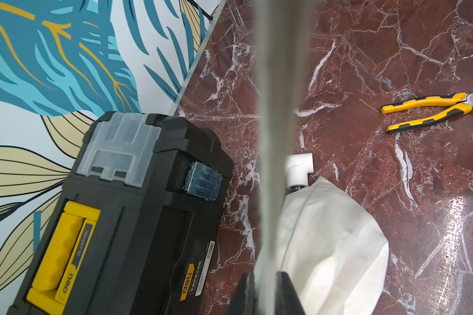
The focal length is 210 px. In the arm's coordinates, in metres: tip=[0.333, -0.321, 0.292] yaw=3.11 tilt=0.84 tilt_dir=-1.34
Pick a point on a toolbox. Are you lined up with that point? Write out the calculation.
Toolbox: pixel (112, 289)
Where the gripper would land if lowered straight down: (309, 250)
Offset right in the picture ≈ -0.211 m
Offset up in the picture ≈ -0.033 m
Picture right, in the arm's axes = (cos(yaw), sin(yaw)) = (cos(3.11), sin(3.11)) = (-1.000, 0.032)
Picture up, in the arm's axes = (-sin(yaw), cos(yaw)) = (-0.032, -1.000)
Move = offset right × picture right + offset up × picture up = -0.211 × (-1.000, 0.032) + (-0.033) × (-0.032, -1.000) = (0.212, 0.026) m
Target = tip + move = (0.333, -0.321) + (0.212, 0.026) = (0.545, -0.295) m
Length of the move = √(0.212² + 0.026²) = 0.214 m
Lined up (within 0.02 m)? 0.214 ≥ 0.02, so no
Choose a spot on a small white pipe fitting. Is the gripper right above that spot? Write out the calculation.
Small white pipe fitting: pixel (299, 163)
Where the gripper would land if lowered straight down: (309, 250)
Offset right in the picture ≈ -0.005 m
Offset up in the picture ≈ 0.138 m
Picture right, in the arm's axes = (cos(yaw), sin(yaw)) = (cos(3.11), sin(3.11)) = (-1.000, 0.032)
Picture up, in the arm's axes = (-sin(yaw), cos(yaw)) = (-0.032, -1.000)
Move = offset right × picture right + offset up × picture up = -0.005 × (-1.000, 0.032) + 0.138 × (-0.032, -1.000) = (0.001, -0.138) m
Target = tip + move = (0.333, -0.321) + (0.001, -0.138) = (0.334, -0.459) m
Length of the move = √(0.001² + (-0.138)²) = 0.138 m
Lined up (within 0.02 m)? 0.138 ≥ 0.02, so no
